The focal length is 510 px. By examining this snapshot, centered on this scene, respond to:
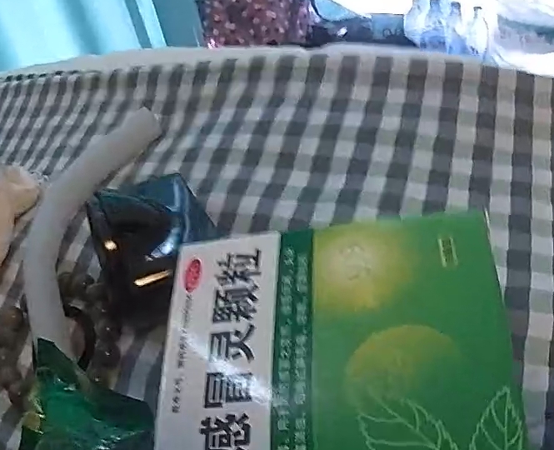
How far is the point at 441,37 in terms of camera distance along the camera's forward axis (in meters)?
1.267

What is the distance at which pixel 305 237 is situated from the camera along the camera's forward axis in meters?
0.115

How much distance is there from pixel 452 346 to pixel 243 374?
0.134 feet

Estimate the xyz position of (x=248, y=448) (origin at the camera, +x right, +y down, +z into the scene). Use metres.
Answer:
(-0.006, 0.041, 0.088)

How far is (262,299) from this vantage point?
108 mm

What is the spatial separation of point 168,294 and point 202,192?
0.069 metres

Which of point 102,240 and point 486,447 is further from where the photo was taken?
point 102,240

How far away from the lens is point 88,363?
0.671 feet

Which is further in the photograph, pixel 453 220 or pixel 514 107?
pixel 514 107

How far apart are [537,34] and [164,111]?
1146mm

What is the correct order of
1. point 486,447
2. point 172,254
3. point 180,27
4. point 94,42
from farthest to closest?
point 180,27 > point 94,42 > point 172,254 > point 486,447

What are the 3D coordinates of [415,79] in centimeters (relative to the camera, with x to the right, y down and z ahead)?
(6.8, -7.6, 25.1)

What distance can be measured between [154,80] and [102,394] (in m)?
0.212

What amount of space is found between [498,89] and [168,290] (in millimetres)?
181

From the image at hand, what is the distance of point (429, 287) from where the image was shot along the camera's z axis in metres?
0.097

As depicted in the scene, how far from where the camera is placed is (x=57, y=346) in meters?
0.200

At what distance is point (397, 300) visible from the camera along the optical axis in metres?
0.098

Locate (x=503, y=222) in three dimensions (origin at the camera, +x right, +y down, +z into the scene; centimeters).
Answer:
(9.1, -0.3, 19.5)

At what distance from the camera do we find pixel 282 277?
11.0 centimetres

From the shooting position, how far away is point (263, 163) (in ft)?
0.822

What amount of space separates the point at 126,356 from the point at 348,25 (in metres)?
1.435

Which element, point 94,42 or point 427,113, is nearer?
point 427,113

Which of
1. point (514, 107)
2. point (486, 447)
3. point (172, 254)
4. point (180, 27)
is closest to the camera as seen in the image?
point (486, 447)
